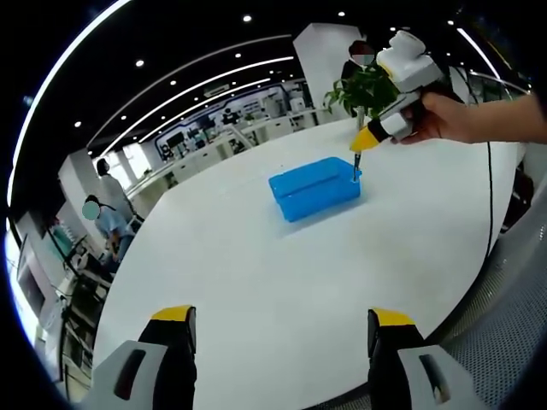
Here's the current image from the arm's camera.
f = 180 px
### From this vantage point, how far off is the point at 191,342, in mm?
Roughly 71 mm.

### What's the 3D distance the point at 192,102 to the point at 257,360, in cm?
Roughly 593.2 cm.

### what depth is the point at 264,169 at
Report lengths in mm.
Roughly 625 mm.

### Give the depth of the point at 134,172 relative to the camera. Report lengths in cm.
Roughly 409.3 cm.

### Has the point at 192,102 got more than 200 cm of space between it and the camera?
Yes.

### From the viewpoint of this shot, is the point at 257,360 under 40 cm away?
Yes.

